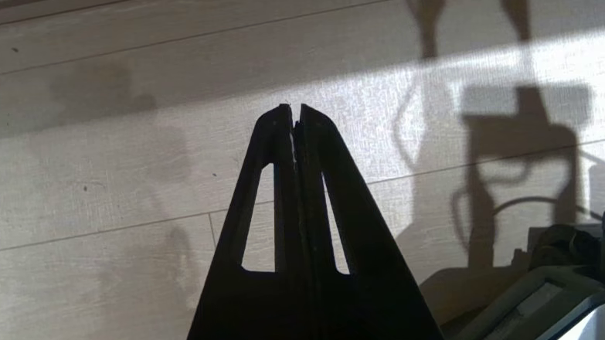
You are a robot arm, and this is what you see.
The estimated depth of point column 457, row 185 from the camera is 591 mm.
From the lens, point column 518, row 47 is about 579 mm away.
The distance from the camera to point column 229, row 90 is 555 mm.
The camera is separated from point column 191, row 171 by 561 mm.
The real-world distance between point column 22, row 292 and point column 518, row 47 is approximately 627 mm.
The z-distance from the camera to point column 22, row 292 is 557 mm.
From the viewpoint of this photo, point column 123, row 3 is 536 mm away.
